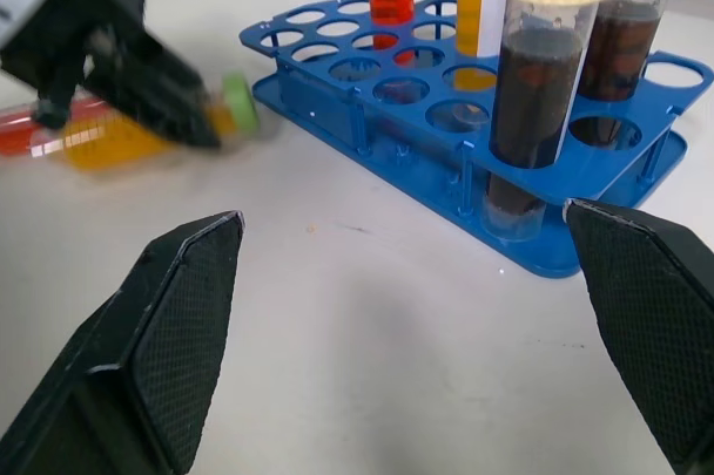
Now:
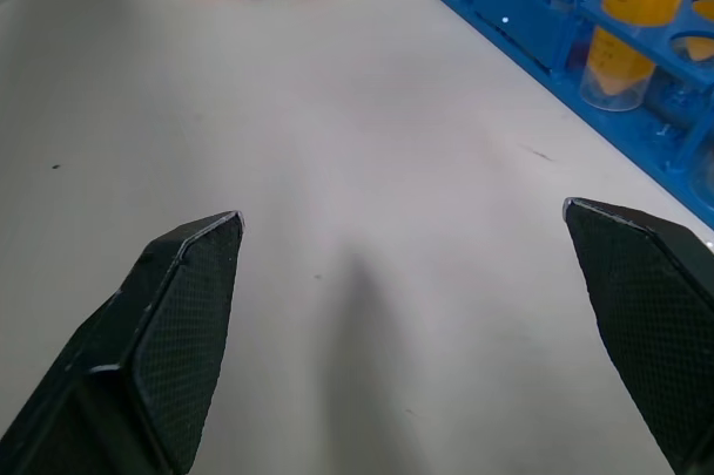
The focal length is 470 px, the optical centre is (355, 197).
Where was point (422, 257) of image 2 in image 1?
[260, 357]
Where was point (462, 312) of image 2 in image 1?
[300, 400]
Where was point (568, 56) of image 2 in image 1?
[370, 134]
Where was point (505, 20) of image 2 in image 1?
[312, 114]
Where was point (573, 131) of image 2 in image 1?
[386, 198]
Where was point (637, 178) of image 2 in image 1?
[442, 227]
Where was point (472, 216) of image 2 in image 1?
[303, 303]
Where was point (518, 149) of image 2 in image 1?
[340, 228]
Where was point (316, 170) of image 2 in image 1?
hidden
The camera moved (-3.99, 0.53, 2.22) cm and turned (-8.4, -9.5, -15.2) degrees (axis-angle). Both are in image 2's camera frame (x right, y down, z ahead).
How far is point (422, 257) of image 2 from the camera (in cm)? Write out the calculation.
In image 1: (260, 357)
Lens distortion: small
Corrected for the turn = (260, 357) rotated by (8.4, 9.5, 15.2) degrees = (313, 263)
Parallax in x = 313 - 422 = -109 px
Pixels from centre = 313 - 355 = -42 px
Depth = (focal length * move right - pixels from centre * move ahead) / parallax = (470 * (-3.99) - (-42) * 2.22) / (-109) = (-1875.3 - (-93.24)) / (-109) = -1782.06 / (-109) = 16.3 cm
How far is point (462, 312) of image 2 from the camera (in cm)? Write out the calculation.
In image 1: (300, 400)
Lens distortion: small
Corrected for the turn = (300, 400) rotated by (8.4, 9.5, 15.2) degrees = (339, 311)
Parallax in x = 339 - 462 = -123 px
Pixels from centre = 339 - 355 = -16 px
Depth = (focal length * move right - pixels from centre * move ahead) / parallax = (470 * (-3.99) - (-16) * 2.22) / (-123) = (-1875.3 - (-35.52)) / (-123) = -1839.78 / (-123) = 15.0 cm
